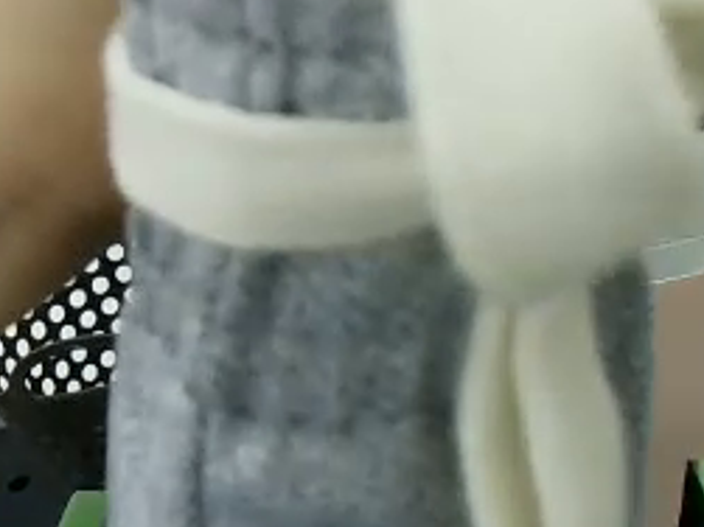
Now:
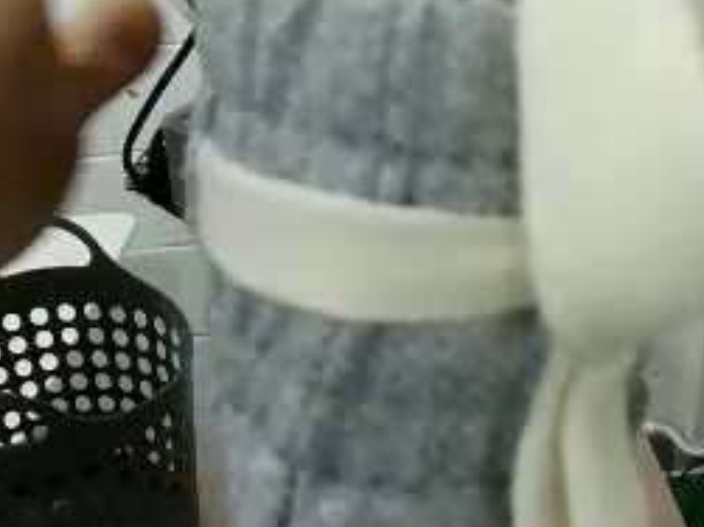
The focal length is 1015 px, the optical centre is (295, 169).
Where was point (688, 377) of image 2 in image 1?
out of view
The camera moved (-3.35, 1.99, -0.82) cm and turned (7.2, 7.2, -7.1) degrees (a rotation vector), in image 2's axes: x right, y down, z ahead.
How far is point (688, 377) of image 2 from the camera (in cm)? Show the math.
Same point in image 1: out of view, so can't triangulate
Estimated depth ≈ 182.1 cm
